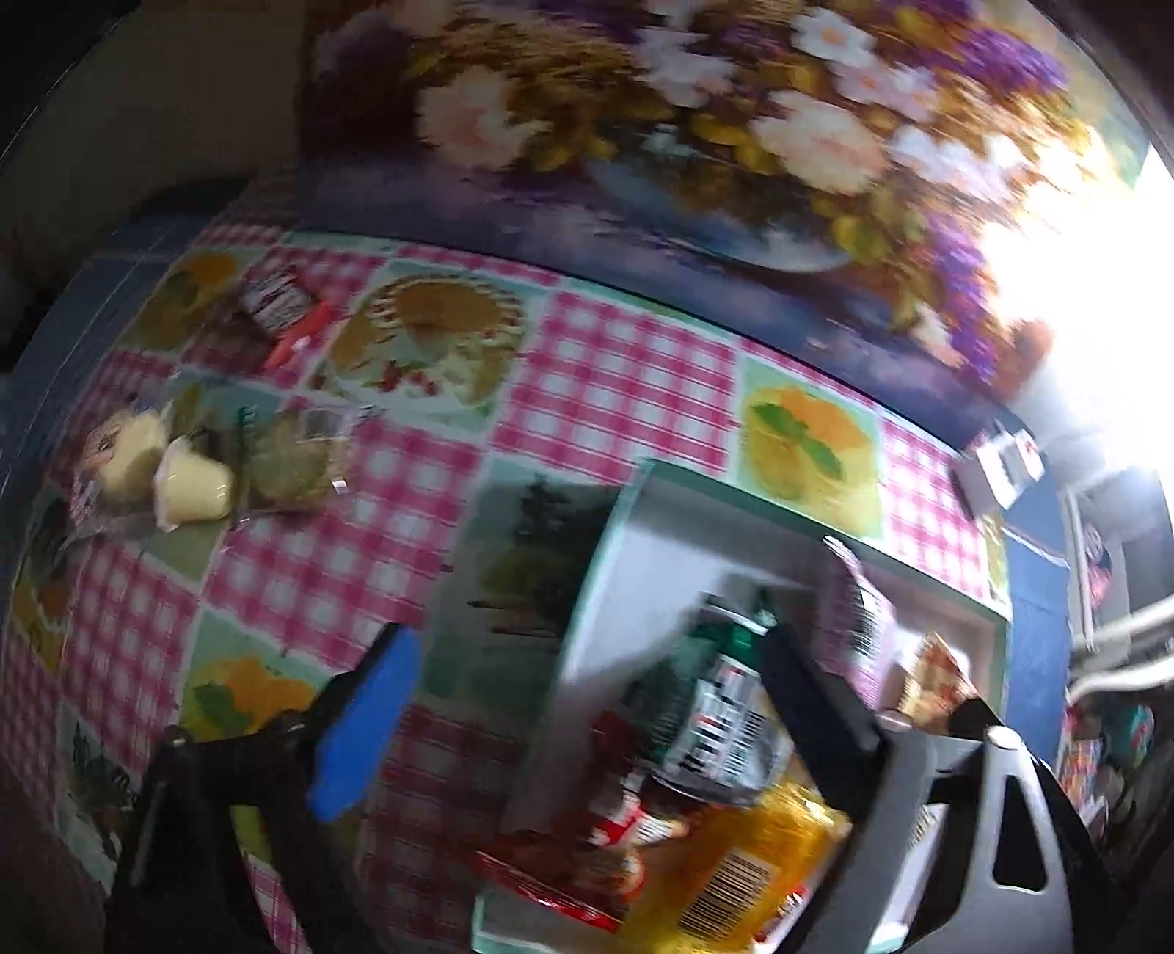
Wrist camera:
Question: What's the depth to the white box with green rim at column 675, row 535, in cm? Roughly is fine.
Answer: Approximately 21cm.

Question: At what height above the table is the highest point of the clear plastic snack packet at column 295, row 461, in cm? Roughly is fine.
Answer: It reaches 2cm.

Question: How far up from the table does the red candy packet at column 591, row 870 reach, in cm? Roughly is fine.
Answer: It's 6cm tall.

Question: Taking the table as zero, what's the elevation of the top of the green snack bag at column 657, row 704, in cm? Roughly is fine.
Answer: It reaches 5cm.

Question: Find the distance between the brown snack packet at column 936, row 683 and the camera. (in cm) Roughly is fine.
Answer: It's about 18cm away.

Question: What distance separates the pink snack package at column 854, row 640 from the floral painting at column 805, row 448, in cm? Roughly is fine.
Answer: Approximately 13cm.

